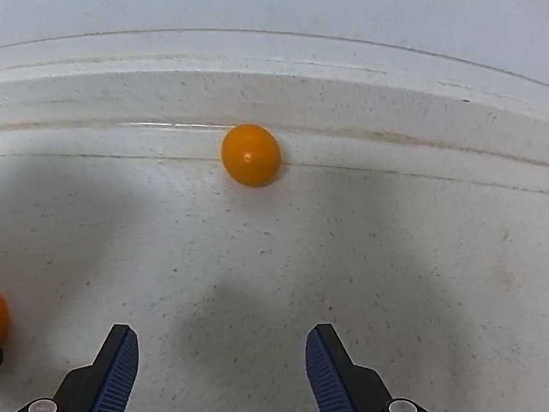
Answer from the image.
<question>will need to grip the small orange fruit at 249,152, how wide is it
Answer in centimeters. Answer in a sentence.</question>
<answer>A grasp on the small orange fruit at 249,152 requires a jaw opening of about 3.2 cm.</answer>
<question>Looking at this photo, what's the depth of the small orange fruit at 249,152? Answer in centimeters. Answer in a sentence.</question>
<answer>In camera coordinates, the small orange fruit at 249,152 has a depth of 20.4 cm.</answer>
